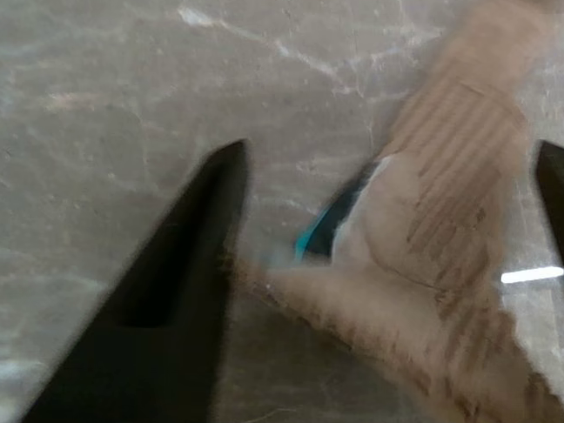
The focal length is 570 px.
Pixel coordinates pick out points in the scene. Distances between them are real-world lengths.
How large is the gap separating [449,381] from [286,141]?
7.0cm

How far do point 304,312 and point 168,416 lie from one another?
68mm

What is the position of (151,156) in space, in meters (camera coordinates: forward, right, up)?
(0.146, -0.032, 0.014)

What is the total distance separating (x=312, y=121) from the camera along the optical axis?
0.485 feet

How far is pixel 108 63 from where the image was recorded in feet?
0.486

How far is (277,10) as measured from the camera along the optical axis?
0.151 m

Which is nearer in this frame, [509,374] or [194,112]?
[509,374]

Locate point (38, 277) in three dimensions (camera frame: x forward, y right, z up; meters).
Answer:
(0.142, -0.057, -0.015)

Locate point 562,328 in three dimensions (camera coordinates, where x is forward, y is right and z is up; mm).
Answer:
(143, 73, -31)

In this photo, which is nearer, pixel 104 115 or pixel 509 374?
pixel 509 374

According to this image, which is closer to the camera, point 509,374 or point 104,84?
point 509,374

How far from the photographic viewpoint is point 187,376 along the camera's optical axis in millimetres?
83

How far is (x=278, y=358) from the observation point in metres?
0.142

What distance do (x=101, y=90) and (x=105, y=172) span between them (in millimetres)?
21

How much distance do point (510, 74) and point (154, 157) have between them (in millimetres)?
96

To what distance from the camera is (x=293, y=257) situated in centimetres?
14.2

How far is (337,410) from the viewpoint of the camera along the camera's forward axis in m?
0.141

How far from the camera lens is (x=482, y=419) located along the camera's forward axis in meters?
0.115

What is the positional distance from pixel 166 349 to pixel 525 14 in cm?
13.0

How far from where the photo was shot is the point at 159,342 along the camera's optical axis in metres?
0.080

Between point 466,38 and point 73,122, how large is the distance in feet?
0.343
